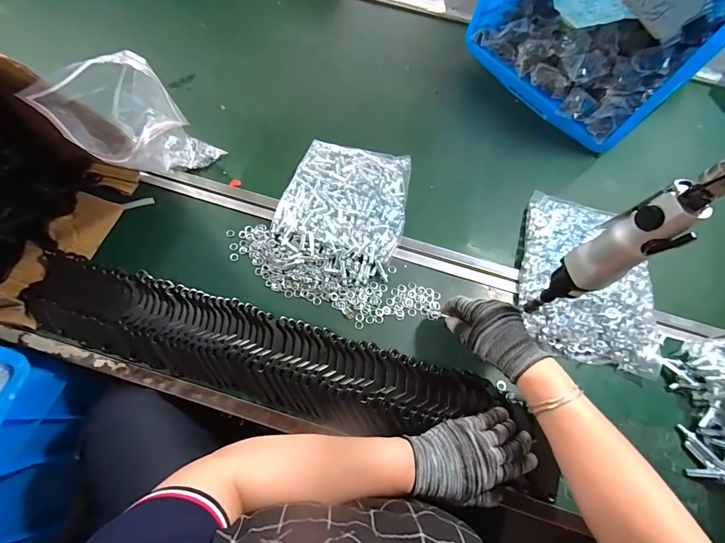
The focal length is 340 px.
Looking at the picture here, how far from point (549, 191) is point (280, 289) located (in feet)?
1.633

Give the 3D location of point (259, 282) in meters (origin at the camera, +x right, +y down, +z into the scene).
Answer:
(-0.155, 0.017, 0.521)

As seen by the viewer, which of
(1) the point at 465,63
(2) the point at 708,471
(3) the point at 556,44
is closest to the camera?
(2) the point at 708,471

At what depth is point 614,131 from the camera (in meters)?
0.633

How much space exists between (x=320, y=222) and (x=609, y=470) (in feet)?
1.488

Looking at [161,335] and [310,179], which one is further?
[310,179]

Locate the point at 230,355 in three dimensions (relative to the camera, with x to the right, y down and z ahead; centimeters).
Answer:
(-17.3, 11.1, 44.9)

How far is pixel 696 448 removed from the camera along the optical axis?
44.7 centimetres

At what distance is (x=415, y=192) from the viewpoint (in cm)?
60.4

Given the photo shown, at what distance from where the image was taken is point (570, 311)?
493 mm

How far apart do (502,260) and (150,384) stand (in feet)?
1.793

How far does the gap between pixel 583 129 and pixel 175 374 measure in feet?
2.671

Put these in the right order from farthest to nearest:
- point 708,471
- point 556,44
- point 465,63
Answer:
1. point 465,63
2. point 556,44
3. point 708,471

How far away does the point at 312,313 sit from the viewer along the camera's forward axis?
50.9cm

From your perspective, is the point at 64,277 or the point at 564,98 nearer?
the point at 64,277

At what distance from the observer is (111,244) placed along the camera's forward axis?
1.771 feet

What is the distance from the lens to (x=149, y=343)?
44.7cm

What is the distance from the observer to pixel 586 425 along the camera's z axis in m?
0.341

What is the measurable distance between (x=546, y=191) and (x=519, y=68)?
28.5 cm

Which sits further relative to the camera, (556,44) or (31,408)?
(556,44)

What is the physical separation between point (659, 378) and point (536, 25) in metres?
0.685

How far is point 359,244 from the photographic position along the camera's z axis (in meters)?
0.532

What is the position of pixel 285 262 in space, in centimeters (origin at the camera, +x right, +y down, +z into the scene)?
(-11.7, -1.3, 52.6)
